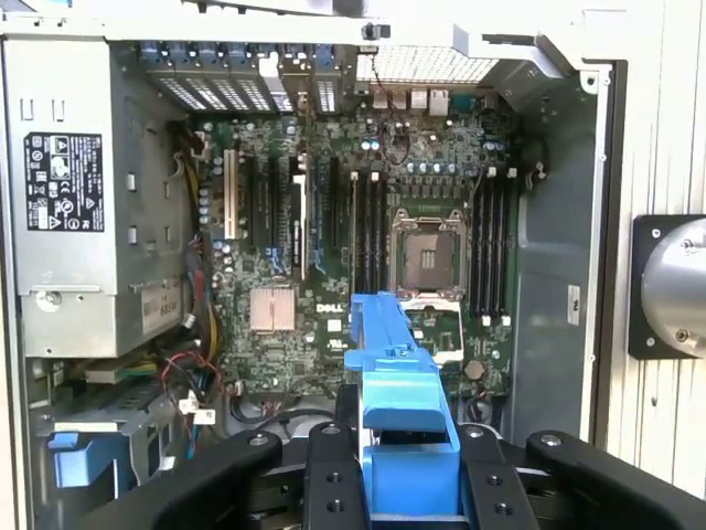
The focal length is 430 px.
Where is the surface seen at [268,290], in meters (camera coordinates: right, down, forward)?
(-0.086, 0.023, 0.430)

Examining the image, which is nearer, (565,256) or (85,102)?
(85,102)

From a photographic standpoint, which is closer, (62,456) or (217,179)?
(62,456)

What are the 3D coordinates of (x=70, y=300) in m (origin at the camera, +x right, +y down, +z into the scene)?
(-0.192, 0.023, 0.288)

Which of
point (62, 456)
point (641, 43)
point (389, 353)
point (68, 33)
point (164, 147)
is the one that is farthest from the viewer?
point (641, 43)

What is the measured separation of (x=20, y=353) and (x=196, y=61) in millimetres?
237

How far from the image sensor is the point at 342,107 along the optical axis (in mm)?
404

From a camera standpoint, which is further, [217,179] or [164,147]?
[217,179]

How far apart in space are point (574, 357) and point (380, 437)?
0.282m

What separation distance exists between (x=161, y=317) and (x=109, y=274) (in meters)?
0.089

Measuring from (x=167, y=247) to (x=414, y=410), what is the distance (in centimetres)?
33.0

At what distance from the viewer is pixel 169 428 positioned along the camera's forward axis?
0.376 meters

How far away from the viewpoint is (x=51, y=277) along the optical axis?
286mm

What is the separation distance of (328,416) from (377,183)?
0.246 metres

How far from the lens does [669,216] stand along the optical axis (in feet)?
1.522

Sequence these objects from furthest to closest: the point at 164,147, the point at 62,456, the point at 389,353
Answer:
the point at 164,147, the point at 62,456, the point at 389,353

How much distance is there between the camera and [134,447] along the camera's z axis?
1.017ft

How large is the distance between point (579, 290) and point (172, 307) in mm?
343

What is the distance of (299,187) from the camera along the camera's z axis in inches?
14.19

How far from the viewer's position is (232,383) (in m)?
0.442

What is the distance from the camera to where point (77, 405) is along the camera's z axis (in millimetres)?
323

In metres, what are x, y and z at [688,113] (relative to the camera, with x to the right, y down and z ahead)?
(0.361, -0.167, 0.462)

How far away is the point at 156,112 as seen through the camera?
13.59 inches
